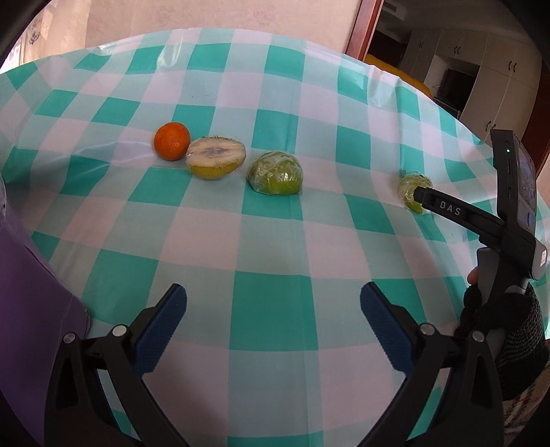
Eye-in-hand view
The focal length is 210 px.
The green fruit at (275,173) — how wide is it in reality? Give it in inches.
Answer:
Approx. 2.2 inches.
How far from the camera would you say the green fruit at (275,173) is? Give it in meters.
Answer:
Approx. 0.197 meters.
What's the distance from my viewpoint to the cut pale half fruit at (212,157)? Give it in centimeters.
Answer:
Approx. 18.8 centimeters.
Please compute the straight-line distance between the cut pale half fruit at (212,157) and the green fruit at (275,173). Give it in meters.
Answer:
Approx. 0.062 meters.
